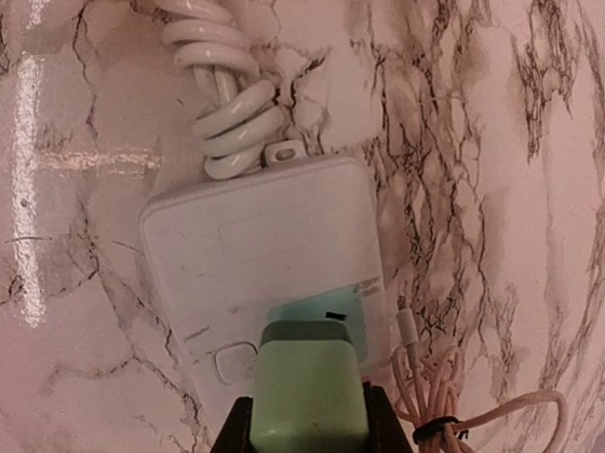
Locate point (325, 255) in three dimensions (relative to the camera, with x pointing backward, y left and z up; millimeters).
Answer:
(-111, -7, -9)

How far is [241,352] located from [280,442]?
0.047 metres

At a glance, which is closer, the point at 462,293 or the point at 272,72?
the point at 272,72

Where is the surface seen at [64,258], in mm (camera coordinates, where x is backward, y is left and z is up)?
(-126, 93, -13)

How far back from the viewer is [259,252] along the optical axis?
108mm

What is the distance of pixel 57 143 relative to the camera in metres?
0.117

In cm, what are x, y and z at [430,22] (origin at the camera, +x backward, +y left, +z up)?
(-15.3, -6.1, 9.7)

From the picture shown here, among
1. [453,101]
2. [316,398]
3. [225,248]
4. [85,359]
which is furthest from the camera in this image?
[453,101]

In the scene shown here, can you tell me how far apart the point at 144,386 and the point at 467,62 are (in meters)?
0.217

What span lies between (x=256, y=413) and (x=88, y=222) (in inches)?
3.88

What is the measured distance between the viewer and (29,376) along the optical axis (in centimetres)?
12.8

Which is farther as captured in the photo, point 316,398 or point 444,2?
point 444,2

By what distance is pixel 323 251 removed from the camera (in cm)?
11.1

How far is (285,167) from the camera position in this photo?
111mm

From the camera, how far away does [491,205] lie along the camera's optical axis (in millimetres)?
182

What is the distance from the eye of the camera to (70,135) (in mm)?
118

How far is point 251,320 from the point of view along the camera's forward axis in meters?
0.112

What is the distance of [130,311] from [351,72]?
0.134m

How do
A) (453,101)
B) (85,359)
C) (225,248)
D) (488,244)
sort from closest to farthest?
(225,248)
(85,359)
(453,101)
(488,244)

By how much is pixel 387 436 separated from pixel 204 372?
0.067 meters

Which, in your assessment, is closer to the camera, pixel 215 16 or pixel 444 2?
pixel 215 16

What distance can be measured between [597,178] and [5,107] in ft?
1.147

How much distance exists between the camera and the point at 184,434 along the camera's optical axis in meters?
0.155
